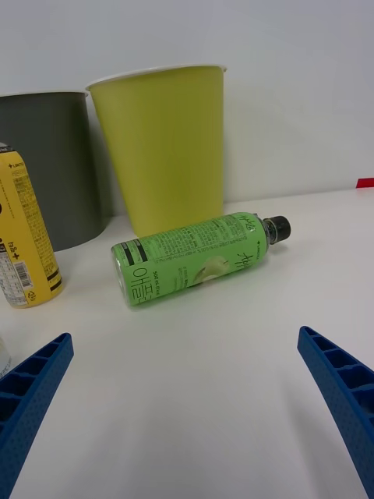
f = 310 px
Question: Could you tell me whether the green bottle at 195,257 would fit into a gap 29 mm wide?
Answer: No

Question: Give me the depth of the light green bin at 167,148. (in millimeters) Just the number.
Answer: 411

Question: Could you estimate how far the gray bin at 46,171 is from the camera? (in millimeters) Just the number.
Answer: 440

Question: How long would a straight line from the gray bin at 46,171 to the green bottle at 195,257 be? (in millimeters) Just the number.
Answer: 280

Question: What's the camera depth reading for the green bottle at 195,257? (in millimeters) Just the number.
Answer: 304

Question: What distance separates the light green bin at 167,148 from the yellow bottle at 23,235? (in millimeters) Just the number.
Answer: 211

